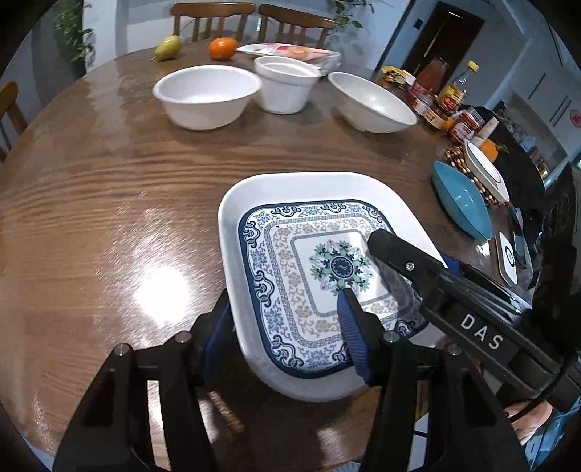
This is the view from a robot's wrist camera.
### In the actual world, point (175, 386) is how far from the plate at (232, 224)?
10.4 centimeters

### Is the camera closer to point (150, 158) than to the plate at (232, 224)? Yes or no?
No

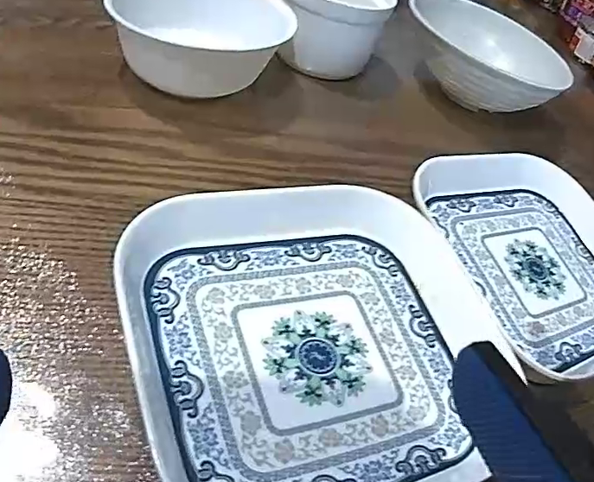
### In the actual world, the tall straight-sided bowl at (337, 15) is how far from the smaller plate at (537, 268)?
19.3 centimeters

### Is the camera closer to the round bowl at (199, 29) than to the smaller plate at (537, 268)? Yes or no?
No

